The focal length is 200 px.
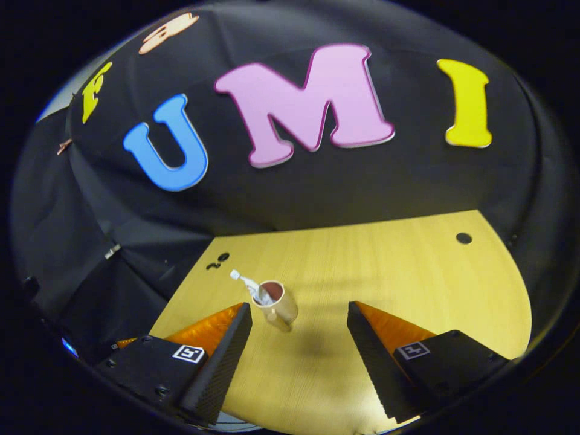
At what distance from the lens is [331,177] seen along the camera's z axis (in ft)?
1.539

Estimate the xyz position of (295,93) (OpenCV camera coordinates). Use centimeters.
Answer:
(0.9, -28.4, 31.7)

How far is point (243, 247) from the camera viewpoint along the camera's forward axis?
2.409 feet

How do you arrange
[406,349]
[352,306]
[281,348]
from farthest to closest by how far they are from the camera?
1. [281,348]
2. [352,306]
3. [406,349]

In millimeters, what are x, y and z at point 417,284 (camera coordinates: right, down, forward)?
(306, 182, 364)

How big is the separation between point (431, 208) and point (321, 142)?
40.7 cm

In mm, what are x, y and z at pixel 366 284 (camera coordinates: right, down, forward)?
(190, 188, 429)

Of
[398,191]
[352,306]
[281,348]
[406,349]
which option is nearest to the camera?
[406,349]

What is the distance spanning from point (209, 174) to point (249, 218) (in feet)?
0.730

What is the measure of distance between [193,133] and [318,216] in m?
0.454

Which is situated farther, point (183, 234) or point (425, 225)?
point (183, 234)

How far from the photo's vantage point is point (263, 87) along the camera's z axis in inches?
12.22

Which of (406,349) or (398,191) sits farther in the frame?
(398,191)

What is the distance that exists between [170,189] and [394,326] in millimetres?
680

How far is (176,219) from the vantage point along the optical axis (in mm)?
681

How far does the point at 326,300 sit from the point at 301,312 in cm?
7.0

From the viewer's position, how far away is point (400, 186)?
44.9 cm

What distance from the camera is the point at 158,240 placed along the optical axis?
0.726m

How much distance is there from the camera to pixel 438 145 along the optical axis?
1.079 feet

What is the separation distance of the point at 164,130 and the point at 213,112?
168mm

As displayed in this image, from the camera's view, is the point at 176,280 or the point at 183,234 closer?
the point at 183,234

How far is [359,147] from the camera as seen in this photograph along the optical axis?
0.389 m

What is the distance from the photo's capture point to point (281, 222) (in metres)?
0.645
